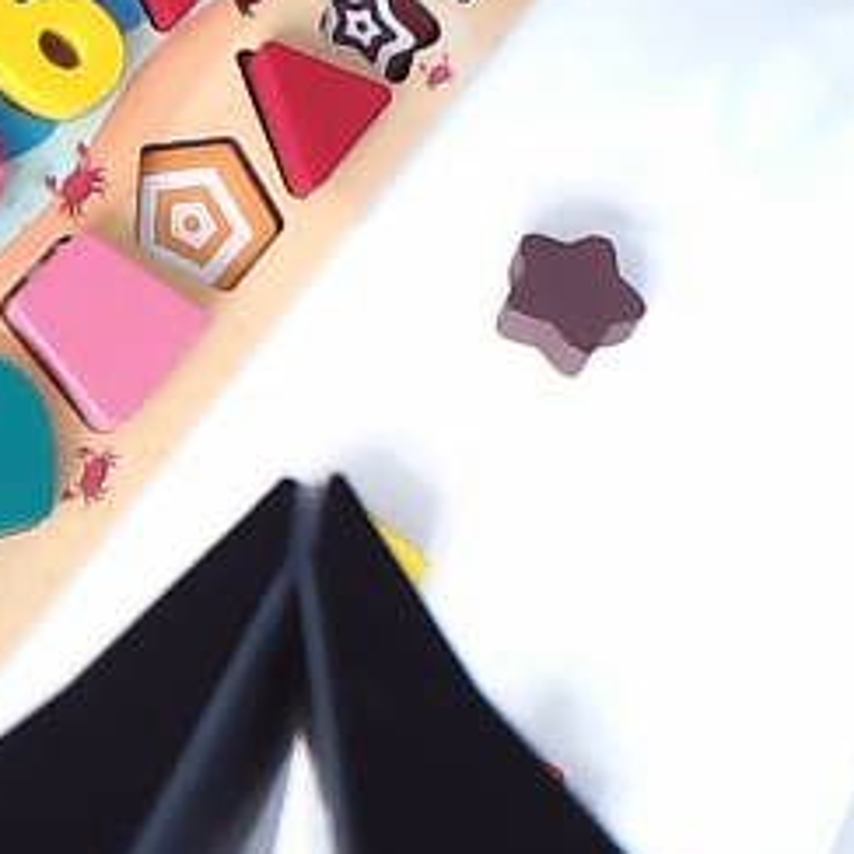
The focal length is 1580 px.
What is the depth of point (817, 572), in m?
0.36
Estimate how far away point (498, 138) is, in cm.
38.9
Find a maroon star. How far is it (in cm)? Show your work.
Pixel: (572, 302)
Edge pixels: (512, 260), (628, 333)
Span in the image = √((628 - 512)² + (333 - 260)²) = 137 px
Actual span ≈ 3.1 cm
Distance = focal length · actual span / span in the image = 1580 · 3.1 / 137 = 35.8 cm
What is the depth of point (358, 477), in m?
0.34
